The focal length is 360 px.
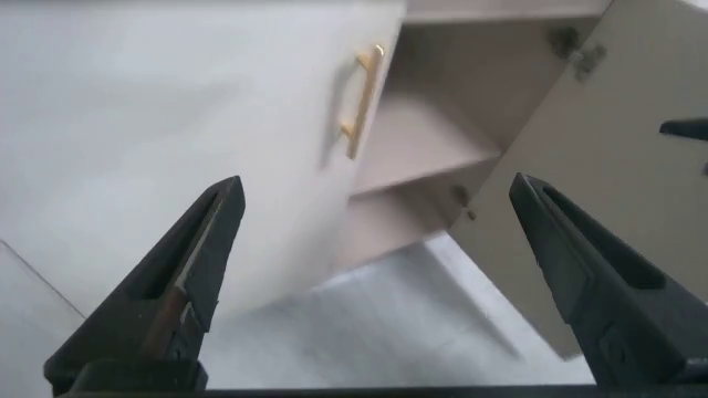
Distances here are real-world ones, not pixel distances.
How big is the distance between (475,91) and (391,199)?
317 millimetres

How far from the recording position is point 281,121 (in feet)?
1.216

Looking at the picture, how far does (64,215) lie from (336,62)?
28.9cm

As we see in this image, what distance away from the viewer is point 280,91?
0.338 meters

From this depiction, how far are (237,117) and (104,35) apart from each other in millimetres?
124

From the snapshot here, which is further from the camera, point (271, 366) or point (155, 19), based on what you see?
point (271, 366)

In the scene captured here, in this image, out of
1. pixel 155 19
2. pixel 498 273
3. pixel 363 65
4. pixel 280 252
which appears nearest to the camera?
pixel 155 19

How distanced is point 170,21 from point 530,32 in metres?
0.614

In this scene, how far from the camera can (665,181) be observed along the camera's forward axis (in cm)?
52.6

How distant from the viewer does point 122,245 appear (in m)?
0.395

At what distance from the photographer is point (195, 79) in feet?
0.927

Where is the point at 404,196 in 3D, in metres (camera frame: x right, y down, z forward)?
(0.134, -0.021, 0.928)

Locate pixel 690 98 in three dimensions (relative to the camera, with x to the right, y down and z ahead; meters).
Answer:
(0.456, -0.142, 0.477)

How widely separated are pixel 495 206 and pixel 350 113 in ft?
1.622

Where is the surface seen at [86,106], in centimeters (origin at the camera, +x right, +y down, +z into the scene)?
(-19.1, -7.1, 25.7)

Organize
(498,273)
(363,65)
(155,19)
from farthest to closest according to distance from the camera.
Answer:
(498,273) > (363,65) > (155,19)

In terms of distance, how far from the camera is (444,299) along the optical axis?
970mm

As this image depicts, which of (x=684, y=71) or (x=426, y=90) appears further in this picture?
(x=426, y=90)

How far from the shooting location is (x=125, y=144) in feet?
0.982

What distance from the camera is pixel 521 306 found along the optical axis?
840 mm

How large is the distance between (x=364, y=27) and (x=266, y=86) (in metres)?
0.105

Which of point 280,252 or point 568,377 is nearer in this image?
point 280,252

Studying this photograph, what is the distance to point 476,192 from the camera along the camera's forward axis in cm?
82.6
